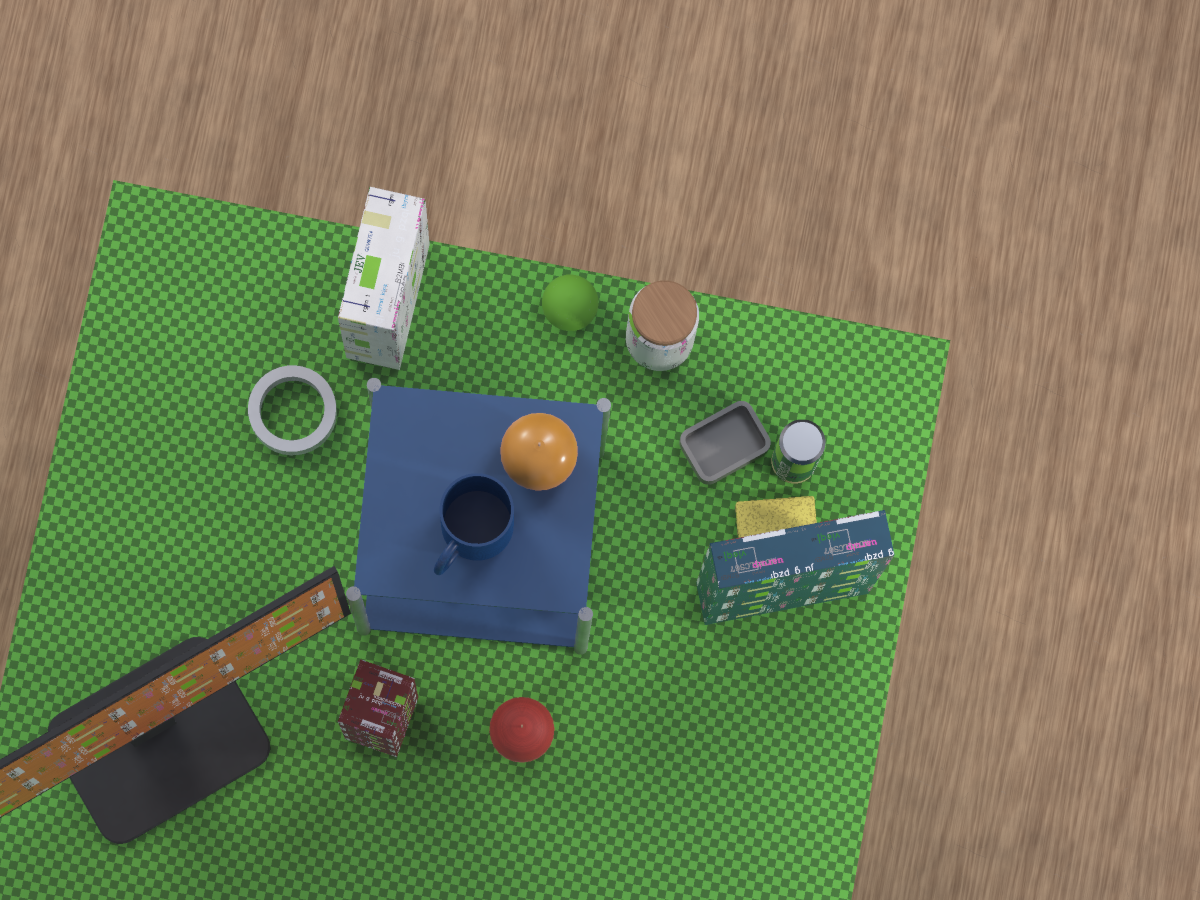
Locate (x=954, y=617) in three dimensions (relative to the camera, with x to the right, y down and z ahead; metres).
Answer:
(0.487, 0.230, 5.056)

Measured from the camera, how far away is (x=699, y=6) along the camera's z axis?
5.204 metres

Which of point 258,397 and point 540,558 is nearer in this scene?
point 540,558

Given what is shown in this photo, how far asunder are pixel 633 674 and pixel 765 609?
17.2cm

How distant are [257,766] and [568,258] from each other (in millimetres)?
1145

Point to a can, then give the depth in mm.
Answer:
(798, 451), 4199 mm

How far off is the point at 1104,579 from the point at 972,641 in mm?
203

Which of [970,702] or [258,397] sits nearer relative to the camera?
[258,397]

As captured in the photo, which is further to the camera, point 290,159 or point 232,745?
point 290,159

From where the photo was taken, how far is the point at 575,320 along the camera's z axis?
4302mm

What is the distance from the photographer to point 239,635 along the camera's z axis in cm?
385.5

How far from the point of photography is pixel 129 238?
14.311ft

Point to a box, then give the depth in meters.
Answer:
[793,567], 4.006 meters

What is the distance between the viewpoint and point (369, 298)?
4.129 meters

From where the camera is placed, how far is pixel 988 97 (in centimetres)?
519.0

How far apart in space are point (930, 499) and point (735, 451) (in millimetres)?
814

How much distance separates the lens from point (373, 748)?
4.252m

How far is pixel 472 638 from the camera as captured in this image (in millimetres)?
4286

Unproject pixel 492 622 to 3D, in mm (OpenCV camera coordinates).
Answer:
(-125, 201, 4284)
